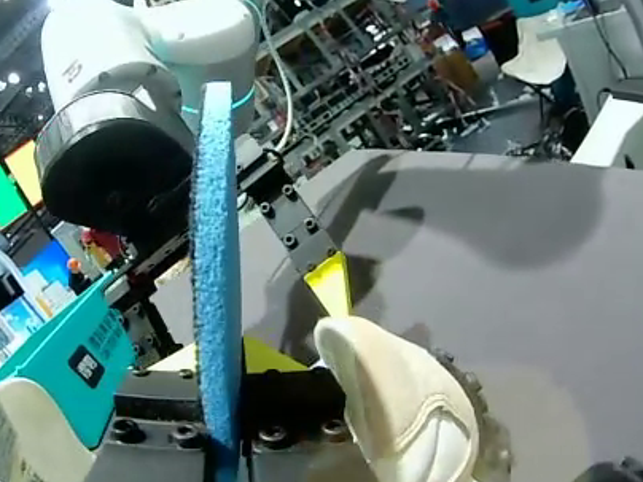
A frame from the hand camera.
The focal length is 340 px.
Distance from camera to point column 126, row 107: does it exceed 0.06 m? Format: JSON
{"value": true}
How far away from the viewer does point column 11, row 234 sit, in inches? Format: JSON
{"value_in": 192.0}
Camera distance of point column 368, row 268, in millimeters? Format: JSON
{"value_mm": 364}
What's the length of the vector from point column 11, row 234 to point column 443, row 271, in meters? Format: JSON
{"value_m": 7.976}
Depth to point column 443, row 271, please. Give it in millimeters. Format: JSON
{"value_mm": 284}
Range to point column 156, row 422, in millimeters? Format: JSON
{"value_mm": 68}
